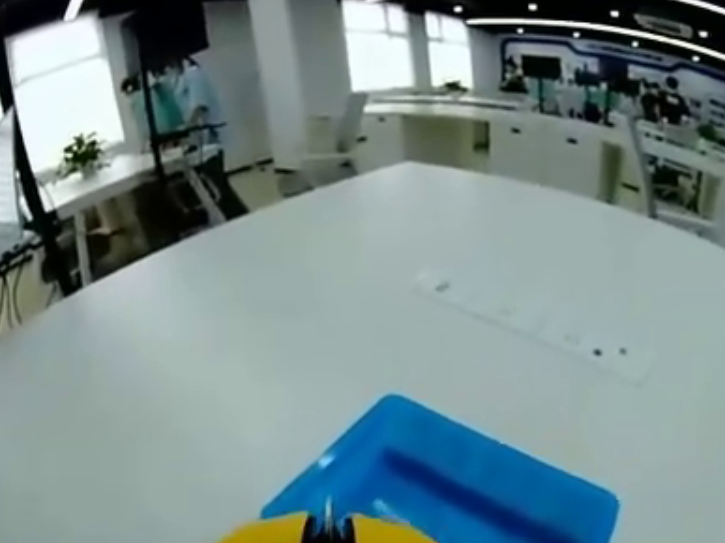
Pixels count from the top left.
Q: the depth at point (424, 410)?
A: 0.8 feet.
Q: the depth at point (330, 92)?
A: 12.5 feet.
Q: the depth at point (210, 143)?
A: 7.0 feet.
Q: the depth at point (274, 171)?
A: 14.3 feet.
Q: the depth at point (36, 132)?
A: 9.0 feet.
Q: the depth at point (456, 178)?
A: 3.1 feet.
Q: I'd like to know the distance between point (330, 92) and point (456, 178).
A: 11.0 feet.
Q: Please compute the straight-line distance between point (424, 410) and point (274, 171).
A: 14.6 feet.
